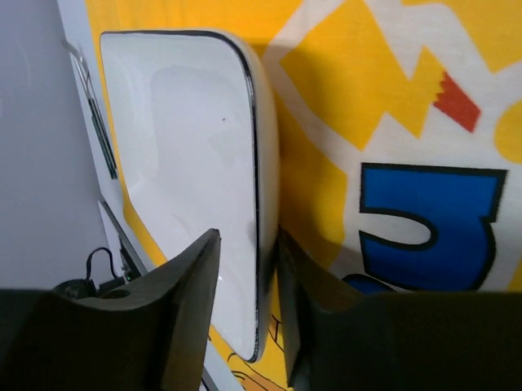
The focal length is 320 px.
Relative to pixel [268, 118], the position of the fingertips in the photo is lower.
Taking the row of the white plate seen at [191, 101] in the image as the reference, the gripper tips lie below it.
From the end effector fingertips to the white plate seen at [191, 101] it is 3.3 inches.
